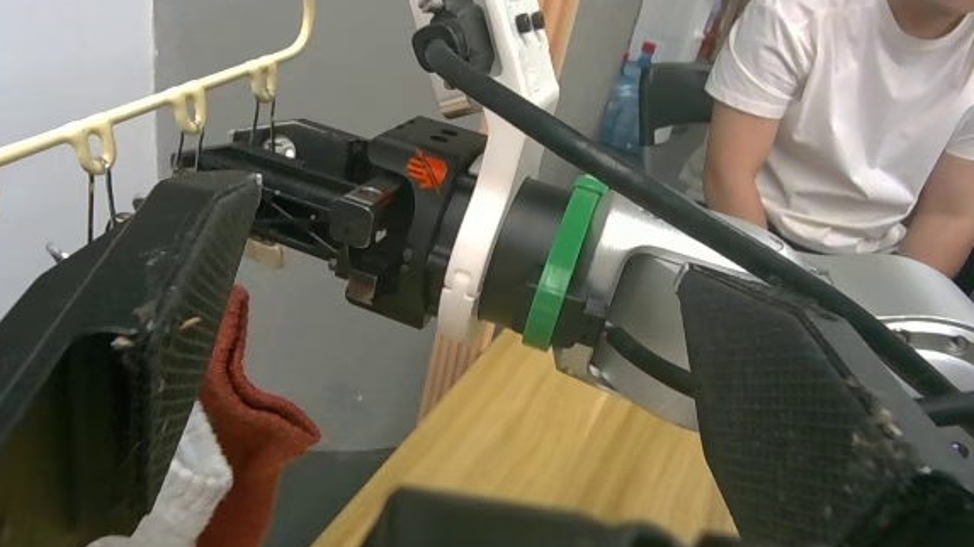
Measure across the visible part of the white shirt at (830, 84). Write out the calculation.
True span ≈ 33.3 cm
Endpoints: (746, 10), (928, 171)
Span in the image = √((928 − 746)² + (171 − 10)²) = 243 px
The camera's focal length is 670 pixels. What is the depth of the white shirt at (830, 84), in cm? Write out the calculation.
Distance = focal length × true span ÷ span in the image = 670 × 33.3 ÷ 243 = 91.8 cm
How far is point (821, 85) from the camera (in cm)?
90.6
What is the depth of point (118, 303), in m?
0.07
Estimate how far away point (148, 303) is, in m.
0.07
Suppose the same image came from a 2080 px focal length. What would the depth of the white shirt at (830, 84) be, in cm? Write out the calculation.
Distance = focal length × true span ÷ span in the image = 2080 × 33.3 ÷ 243 = 285.0 cm
